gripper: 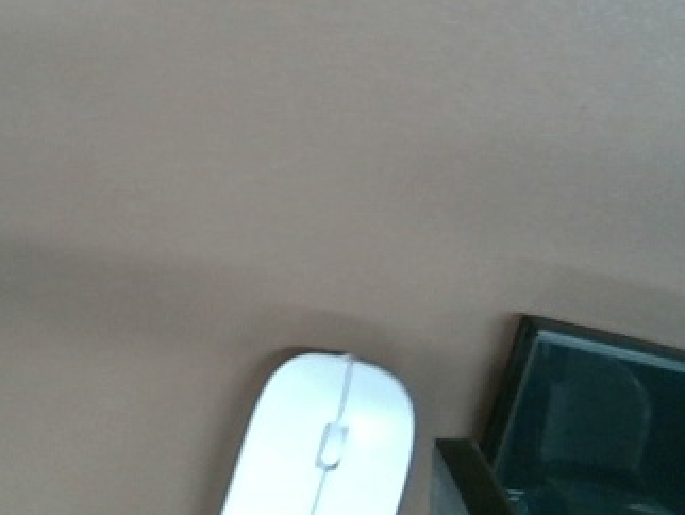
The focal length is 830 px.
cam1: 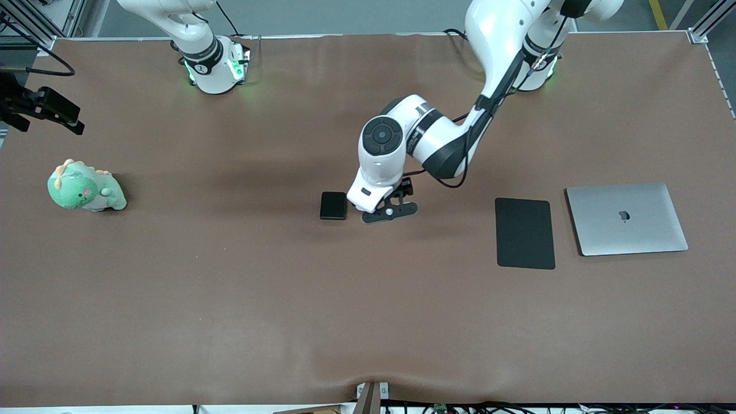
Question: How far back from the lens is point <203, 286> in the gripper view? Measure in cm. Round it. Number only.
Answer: 29

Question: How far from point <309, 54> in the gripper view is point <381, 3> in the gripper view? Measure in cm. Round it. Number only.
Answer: 3

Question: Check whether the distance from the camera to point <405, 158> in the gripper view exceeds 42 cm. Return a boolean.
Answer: false

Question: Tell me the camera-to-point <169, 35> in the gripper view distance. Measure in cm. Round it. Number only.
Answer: 26

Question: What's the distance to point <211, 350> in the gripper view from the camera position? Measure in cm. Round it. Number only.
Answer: 29

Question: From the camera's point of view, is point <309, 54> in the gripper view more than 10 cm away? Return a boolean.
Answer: true

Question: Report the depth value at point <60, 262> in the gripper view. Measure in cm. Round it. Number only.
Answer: 28

